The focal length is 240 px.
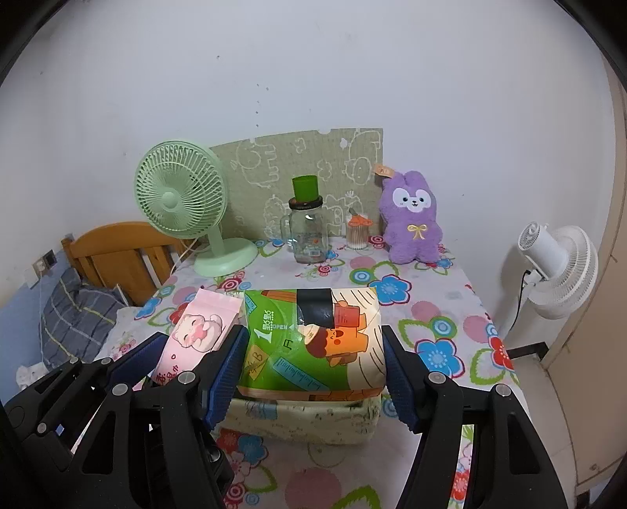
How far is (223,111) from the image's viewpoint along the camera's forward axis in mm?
494

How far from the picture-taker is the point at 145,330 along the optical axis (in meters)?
0.39

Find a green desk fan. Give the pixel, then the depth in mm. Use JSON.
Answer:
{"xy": [184, 204], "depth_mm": 398}

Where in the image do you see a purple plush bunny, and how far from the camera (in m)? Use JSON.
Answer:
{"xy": [412, 219], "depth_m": 0.474}

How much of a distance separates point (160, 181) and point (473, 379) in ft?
1.99

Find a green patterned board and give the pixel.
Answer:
(298,172)

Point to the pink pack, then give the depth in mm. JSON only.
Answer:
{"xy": [196, 333], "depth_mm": 131}

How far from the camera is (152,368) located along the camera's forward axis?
115 mm

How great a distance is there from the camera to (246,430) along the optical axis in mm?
213

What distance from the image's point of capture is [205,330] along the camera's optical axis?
132 mm

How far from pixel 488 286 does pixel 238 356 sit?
86.3 centimetres

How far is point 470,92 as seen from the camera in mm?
383

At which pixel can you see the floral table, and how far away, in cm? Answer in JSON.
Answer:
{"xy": [431, 313], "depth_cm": 36.6}

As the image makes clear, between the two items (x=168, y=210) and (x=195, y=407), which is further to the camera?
(x=168, y=210)

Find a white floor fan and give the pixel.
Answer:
(557, 266)

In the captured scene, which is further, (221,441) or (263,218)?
(263,218)

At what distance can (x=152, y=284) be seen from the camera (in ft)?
2.73

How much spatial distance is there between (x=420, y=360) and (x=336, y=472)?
0.20 metres

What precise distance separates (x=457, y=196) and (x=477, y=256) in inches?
8.39

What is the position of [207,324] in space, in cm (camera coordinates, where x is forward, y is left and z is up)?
(13.5, 6.3, -3.4)

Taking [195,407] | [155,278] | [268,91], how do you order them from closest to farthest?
1. [195,407]
2. [268,91]
3. [155,278]

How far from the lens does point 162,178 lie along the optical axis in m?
0.37

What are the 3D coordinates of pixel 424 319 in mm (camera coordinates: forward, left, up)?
(358, -185, -84)
